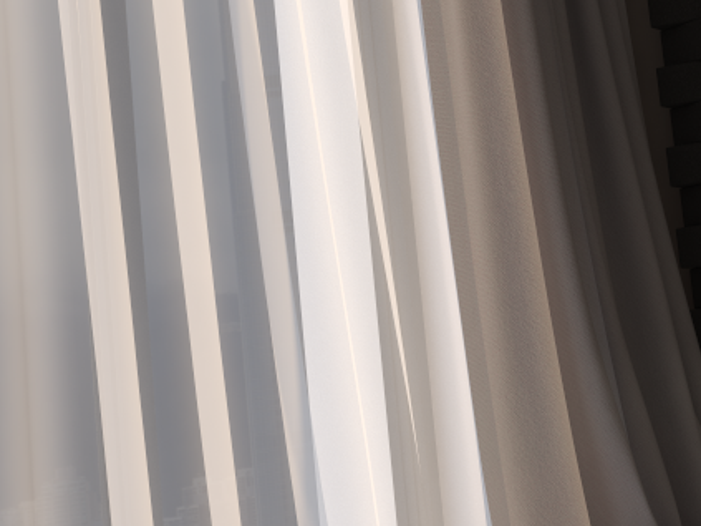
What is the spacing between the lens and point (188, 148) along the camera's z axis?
2042 mm

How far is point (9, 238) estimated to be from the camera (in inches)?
70.4

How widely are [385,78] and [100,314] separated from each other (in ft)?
3.11

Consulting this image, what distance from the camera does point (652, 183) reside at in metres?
3.42

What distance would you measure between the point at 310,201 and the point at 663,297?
114 centimetres

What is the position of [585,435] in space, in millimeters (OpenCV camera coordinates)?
(467, 346, 2918)

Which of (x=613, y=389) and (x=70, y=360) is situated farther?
(x=613, y=389)

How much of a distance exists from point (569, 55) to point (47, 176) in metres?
1.64

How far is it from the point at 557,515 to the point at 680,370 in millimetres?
533

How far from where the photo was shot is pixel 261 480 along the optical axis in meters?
2.20

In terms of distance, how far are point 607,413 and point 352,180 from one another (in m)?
0.76

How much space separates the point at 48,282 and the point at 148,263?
0.18 m

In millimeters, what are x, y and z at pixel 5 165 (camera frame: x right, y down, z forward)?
(-394, -117, 1794)

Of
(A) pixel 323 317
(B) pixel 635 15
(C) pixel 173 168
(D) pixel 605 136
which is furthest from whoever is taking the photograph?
(B) pixel 635 15

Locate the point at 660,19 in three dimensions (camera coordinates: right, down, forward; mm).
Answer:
(753, -595, 3489)

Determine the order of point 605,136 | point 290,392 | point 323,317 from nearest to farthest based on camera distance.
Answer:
1. point 290,392
2. point 323,317
3. point 605,136

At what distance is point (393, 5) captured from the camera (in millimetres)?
2673

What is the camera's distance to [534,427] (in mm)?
2834

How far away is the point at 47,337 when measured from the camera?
187cm

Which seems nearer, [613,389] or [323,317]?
[323,317]

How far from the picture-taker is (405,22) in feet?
8.94

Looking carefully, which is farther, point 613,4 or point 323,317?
point 613,4

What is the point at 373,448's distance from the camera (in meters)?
2.51
